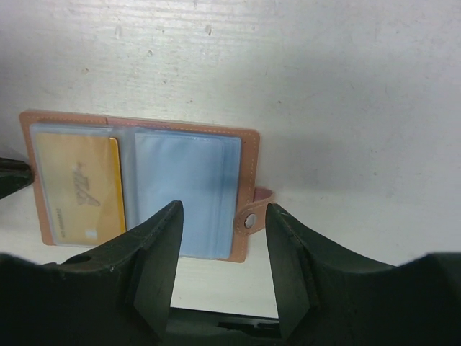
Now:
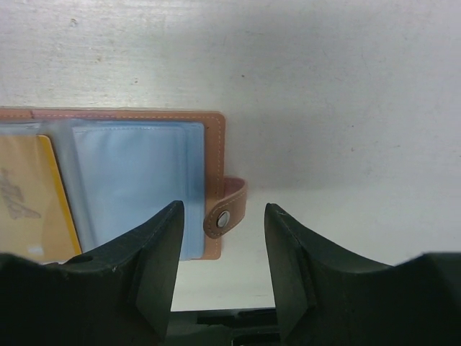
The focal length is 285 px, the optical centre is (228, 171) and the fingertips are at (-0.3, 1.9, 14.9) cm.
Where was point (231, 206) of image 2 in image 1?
[259, 210]
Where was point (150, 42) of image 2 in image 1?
[205, 71]
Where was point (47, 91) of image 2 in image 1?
[121, 104]
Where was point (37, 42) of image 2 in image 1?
[121, 66]
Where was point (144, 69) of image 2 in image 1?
[198, 91]
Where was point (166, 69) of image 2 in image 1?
[216, 92]
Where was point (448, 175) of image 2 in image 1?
out of view
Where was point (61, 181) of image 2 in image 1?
[120, 176]
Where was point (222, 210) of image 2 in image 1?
[250, 213]
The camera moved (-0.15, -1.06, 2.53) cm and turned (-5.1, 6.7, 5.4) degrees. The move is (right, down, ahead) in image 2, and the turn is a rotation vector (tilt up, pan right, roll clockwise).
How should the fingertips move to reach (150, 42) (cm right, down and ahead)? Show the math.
Same point in image 1: (205, 71)
Lens distortion: small
Corrected for the turn = (205, 71) rotated by (5.1, -6.7, -5.4) degrees = (158, 44)
Parallax in x = 158 − 150 = 8 px, too small to triangulate
Estimated depth ≈ 13.7 cm
Right of the camera = (x − centre x) × depth ÷ focal length = (150 − 228) × 13.7 ÷ 285 = -3.7 cm
Down from the camera = (y − centre y) × depth ÷ focal length = (42 − 171) × 13.7 ÷ 285 = -6.2 cm
From the fingertips = (right, down, depth) − fingertips = (-3.7, -6.2, 13.7) − (-0.3, 1.9, 14.9) = (-3.4, -8.1, -1.2) cm
Would closing now pinch that exact spot? no
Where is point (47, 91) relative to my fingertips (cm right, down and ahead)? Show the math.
Same point in image 1: (121, 104)
Lens distortion: too large to triangulate
Estimated depth ≈ 14.3 cm
Right of the camera ≈ -9.3 cm
Down from the camera ≈ -4.1 cm
From the fingertips = (right, down, depth) − fingertips = (-9.3, -4.1, 14.3) − (-0.3, 1.9, 14.9) = (-9.0, -6.0, -0.6) cm
Would closing now pinch that exact spot? no
